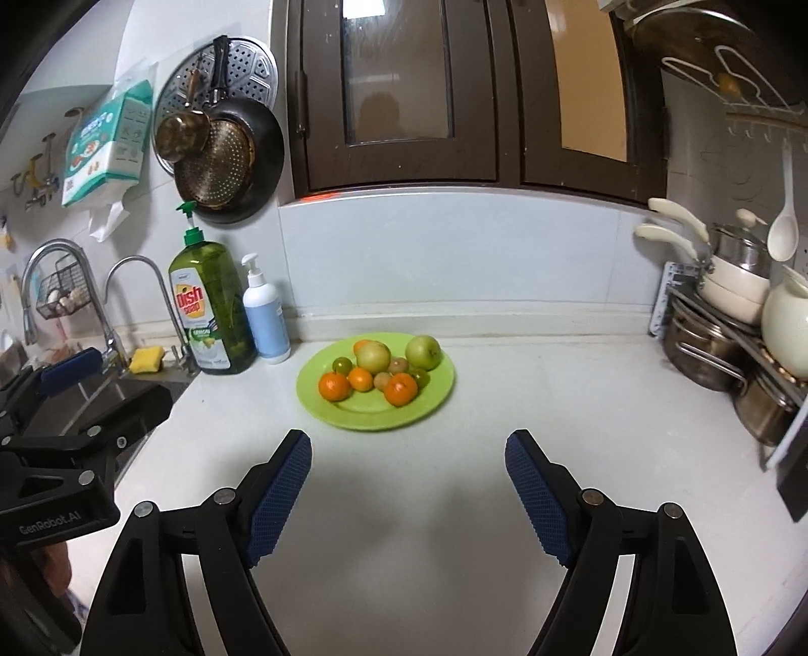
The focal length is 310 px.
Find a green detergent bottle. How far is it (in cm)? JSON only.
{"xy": [206, 283], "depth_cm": 38.5}
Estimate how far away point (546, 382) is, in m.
0.422
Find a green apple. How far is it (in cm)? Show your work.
Location: (422, 351)
Edge pixels: (406, 348), (441, 356)
Apparent size = √((441 − 406)² + (356 − 348)²) = 36 px
True size ≈ 5.1 cm
Depth = focal length × true size ÷ apparent size = 310 × 5.1 ÷ 36 = 43.9 cm
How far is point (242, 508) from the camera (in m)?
0.070
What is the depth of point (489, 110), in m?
0.406
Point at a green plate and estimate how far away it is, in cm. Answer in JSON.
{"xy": [366, 411], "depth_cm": 38.5}
